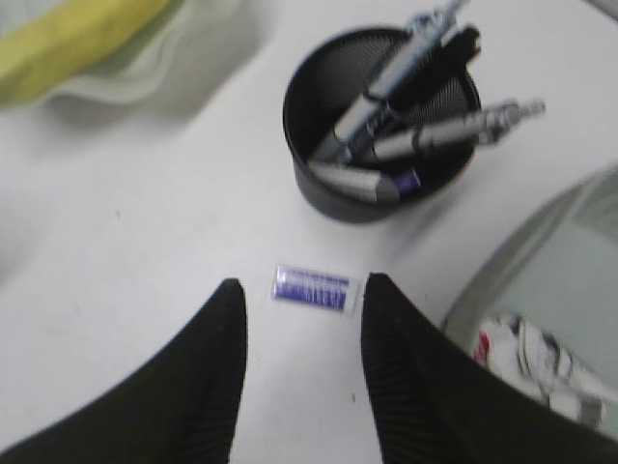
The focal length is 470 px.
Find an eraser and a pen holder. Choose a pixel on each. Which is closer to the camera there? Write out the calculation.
Eraser: pixel (315, 287), depth ~ 27.9 cm
Pen holder: pixel (382, 126), depth ~ 21.9 cm
Comparison: 21.9 < 27.9
Closer to the camera: pen holder
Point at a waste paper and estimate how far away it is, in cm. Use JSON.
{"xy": [527, 362], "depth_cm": 24.6}
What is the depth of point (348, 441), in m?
0.271
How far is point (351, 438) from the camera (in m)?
0.271
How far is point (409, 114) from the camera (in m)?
0.219
